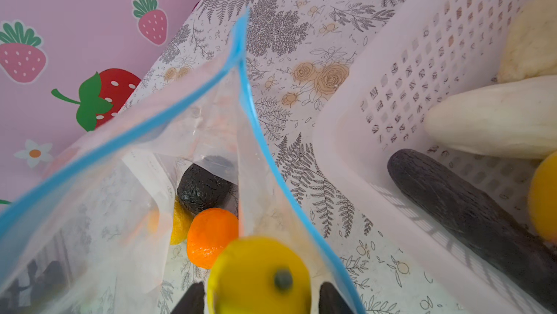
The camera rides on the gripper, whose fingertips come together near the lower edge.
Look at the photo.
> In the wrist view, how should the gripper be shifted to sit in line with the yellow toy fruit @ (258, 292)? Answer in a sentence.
Move the gripper 0.000 meters right and 0.007 meters up.
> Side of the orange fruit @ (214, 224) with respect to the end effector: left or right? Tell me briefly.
Left.
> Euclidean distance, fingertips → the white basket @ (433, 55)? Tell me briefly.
Approximately 0.202 meters.
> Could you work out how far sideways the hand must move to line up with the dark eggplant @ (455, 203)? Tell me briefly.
Something like 0.138 meters right.
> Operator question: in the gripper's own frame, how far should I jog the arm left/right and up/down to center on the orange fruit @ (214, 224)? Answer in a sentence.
Aligning the claw with the orange fruit @ (214, 224) in the gripper's frame takes 0.047 meters left and 0.092 meters down.
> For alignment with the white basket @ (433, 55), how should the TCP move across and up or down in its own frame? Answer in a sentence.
To center the white basket @ (433, 55) on the tool axis, the gripper moves 0.133 meters right and 0.067 meters up.
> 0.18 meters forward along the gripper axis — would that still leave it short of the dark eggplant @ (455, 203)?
No.
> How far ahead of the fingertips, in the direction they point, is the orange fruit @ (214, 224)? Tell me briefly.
Close to 0.143 meters.
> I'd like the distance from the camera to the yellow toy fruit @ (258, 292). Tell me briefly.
Somewhere near 0.088 meters.
